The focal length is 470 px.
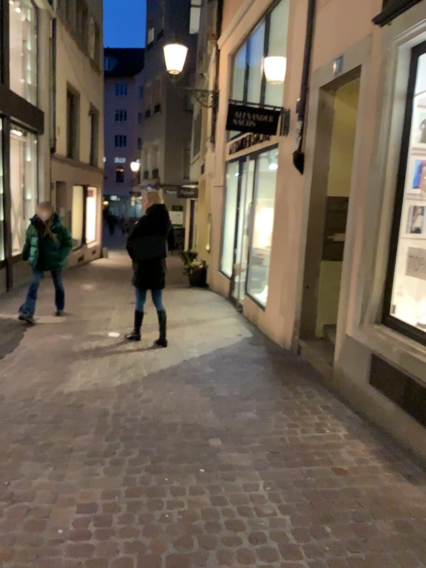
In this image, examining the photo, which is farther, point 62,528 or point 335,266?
point 335,266

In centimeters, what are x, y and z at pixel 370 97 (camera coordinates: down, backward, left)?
(-135, -356, -119)

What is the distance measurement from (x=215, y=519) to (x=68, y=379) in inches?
88.1

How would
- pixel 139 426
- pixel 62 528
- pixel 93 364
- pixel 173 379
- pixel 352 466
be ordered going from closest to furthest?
1. pixel 62 528
2. pixel 352 466
3. pixel 139 426
4. pixel 173 379
5. pixel 93 364

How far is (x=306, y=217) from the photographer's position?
4930 millimetres

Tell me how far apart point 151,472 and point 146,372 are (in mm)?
1799

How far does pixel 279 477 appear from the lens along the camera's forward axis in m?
2.60

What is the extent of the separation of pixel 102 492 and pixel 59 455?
1.61ft

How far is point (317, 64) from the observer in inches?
184

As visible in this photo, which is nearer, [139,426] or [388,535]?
[388,535]

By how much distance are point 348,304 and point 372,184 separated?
38.6 inches

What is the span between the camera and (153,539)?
81.4 inches

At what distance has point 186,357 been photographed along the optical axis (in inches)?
194

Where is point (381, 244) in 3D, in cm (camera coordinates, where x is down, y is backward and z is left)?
(-25, -356, -127)

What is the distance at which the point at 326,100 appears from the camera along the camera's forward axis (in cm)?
467

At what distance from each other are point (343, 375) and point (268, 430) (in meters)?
1.00

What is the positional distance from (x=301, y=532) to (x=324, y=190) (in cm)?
352

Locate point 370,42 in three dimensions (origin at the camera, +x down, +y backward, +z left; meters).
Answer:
(-1.75, -3.54, -1.18)

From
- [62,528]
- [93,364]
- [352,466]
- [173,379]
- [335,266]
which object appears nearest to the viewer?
[62,528]

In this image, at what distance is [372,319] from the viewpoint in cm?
366

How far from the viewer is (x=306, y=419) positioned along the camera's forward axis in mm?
3414

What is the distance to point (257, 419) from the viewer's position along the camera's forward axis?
340 cm
